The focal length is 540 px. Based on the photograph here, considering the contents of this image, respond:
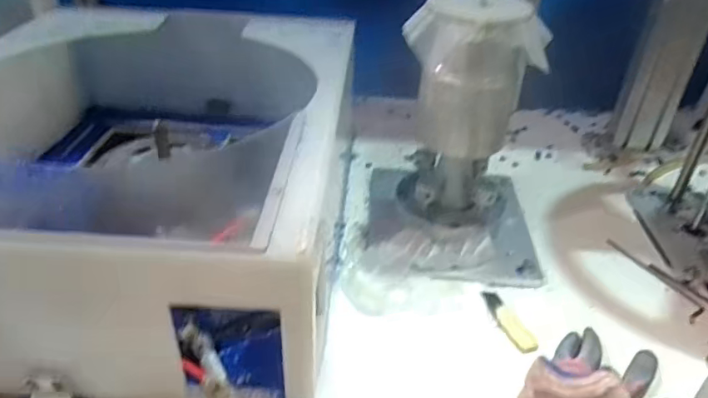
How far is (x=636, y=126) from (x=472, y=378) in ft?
1.858

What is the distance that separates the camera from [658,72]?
2.639 feet

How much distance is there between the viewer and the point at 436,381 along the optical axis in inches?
20.44

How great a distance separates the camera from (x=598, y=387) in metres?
0.439

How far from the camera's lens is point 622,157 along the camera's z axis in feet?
2.905

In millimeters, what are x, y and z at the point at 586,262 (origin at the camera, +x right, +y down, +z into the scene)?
(292, 80, 668)

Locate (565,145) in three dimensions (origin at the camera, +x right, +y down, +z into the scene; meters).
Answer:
(0.362, -0.092, 0.913)

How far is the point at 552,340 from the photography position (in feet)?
1.823

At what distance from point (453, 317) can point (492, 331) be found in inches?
1.70

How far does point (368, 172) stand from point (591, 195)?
0.335 m

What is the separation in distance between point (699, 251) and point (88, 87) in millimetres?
944

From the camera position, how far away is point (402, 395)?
50.2 centimetres

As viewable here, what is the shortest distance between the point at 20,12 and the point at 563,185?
90.7 centimetres

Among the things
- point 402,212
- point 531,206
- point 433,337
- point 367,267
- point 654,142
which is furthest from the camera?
point 654,142

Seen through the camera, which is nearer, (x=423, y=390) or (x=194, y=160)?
(x=423, y=390)

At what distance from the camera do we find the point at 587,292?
24.99 inches

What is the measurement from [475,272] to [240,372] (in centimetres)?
28.6

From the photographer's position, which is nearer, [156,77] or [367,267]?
[367,267]

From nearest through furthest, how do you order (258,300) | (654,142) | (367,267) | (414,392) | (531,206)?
(258,300)
(414,392)
(367,267)
(531,206)
(654,142)

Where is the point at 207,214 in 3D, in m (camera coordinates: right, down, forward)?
(-0.197, 0.021, 0.731)

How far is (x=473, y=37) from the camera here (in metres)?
0.524

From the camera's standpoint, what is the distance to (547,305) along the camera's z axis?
0.606 meters
